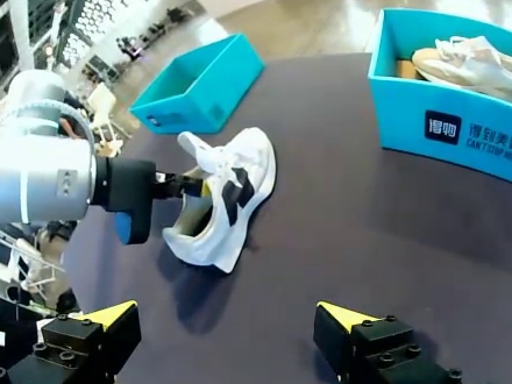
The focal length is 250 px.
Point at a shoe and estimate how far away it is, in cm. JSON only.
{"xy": [207, 234], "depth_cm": 36.1}
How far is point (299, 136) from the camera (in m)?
0.454
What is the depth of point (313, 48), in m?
1.986
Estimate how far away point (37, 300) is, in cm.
280.0
